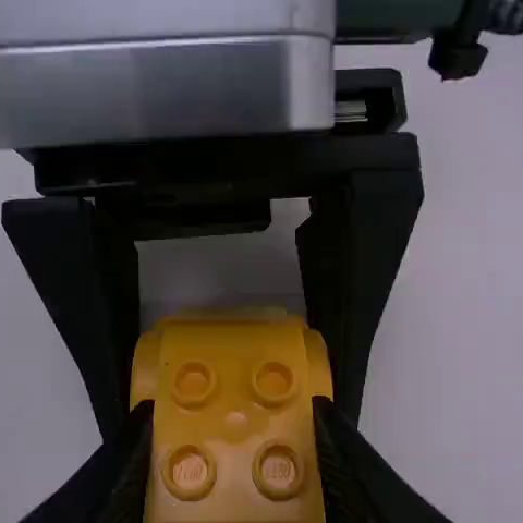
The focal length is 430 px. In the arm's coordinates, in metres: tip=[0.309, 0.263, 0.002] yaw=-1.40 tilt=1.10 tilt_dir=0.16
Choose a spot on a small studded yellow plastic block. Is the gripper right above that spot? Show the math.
Small studded yellow plastic block: at (232, 378)
Spot straight below the gripper: (238, 423)
Error right in the image ≈ -0.001 m
Error up in the image ≈ 0.005 m
Image right, in the arm's axes = (cos(yaw), sin(yaw)) = (cos(-1.40), sin(-1.40)) = (0.170, -0.985)
Image up, in the arm's axes = (-sin(yaw), cos(yaw)) = (0.985, 0.170)
Move = error right * image right + error up * image up = -0.001 * (0.170, -0.985) + 0.005 * (0.985, 0.170) = (0.005, 0.002) m
New position = tip + move = (0.309, 0.263) + (0.005, 0.002) = (0.314, 0.265) m
Distance to move = sqrt(0.005^2 + 0.002^2) = 0.005 m
Lined up (within 0.02 m)? 0.005 < 0.02, so yes
